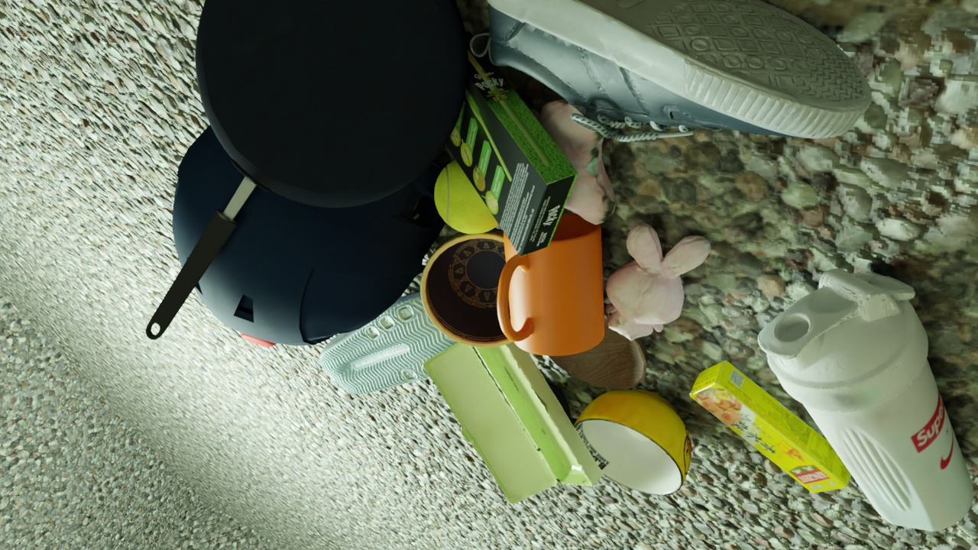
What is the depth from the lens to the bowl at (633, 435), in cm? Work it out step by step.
Edge pixels: (580, 437), (690, 437)
Real span parallel to the image plane ≈ 11.1 cm
Span in pixels = 690 − 580 = 110 px
Focal length ≈ 700 px
Depth = focal length × real span / span in pixels = 700 × 11.1 / 110 = 70.6 cm
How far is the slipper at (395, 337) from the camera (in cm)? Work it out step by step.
Edge pixels: (336, 384), (434, 325)
Real span parallel to the image plane ≈ 13.5 cm
Span in pixels = √((434 − 336)² + (384 − 325)²) = 114 px
Depth = focal length × real span / span in pixels = 700 × 13.5 / 114 = 82.9 cm
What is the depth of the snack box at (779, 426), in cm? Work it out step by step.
Edge pixels: (701, 372), (845, 486)
Real span parallel to the image plane ≈ 16.3 cm
Span in pixels = √((845 − 701)² + (486 − 372)²) = 184 px
Depth = focal length × real span / span in pixels = 700 × 16.3 / 184 = 62.0 cm
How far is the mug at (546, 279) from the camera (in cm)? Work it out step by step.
Edge pixels: (563, 213), (563, 356)
Real span parallel to the image plane ≈ 11.4 cm
Span in pixels = 356 − 213 = 143 px
Depth = focal length × real span / span in pixels = 700 × 11.4 / 143 = 55.8 cm
